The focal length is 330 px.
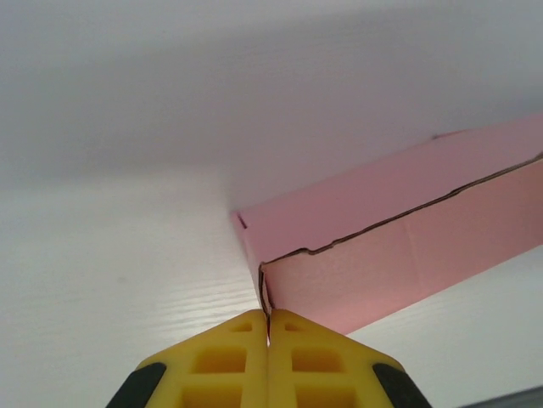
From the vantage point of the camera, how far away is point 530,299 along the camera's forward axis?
0.830ft

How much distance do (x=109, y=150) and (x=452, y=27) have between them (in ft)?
0.76

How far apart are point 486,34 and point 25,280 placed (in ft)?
1.08

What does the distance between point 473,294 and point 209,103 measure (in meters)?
0.23

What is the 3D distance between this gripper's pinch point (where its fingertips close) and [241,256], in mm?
117

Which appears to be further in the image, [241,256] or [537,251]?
[537,251]

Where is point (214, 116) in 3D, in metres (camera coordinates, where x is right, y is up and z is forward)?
(-0.032, 0.051, 0.196)

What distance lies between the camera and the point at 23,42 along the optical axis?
172mm

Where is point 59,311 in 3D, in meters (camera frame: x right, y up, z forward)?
(-0.121, -0.062, 0.191)

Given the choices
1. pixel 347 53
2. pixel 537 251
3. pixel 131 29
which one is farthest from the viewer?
pixel 537 251

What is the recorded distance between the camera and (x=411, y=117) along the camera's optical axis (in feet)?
0.72

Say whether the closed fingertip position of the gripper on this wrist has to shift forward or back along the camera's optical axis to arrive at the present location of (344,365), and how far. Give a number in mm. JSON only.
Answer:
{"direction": "back", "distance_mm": 27}

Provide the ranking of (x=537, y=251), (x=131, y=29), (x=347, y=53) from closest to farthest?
(x=131, y=29) < (x=347, y=53) < (x=537, y=251)

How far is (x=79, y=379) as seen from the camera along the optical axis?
0.20 metres

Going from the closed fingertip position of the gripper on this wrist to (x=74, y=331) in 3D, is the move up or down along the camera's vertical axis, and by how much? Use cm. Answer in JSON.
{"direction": "down", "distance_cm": 4.1}

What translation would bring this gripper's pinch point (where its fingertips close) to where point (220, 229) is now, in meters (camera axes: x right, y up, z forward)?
(-0.032, 0.019, 0.111)

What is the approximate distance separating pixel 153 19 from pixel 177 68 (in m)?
0.03

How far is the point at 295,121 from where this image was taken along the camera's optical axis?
20.5 centimetres

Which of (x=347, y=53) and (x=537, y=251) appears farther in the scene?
(x=537, y=251)

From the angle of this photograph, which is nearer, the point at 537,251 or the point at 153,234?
the point at 153,234

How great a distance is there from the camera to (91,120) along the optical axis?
18.3 centimetres

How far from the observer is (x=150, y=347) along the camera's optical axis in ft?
0.67

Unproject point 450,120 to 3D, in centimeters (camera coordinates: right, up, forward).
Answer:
(12.4, 5.7, 22.5)

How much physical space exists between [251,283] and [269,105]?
0.362 ft

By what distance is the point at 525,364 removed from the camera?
259 millimetres

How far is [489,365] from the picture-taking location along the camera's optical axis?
253 millimetres
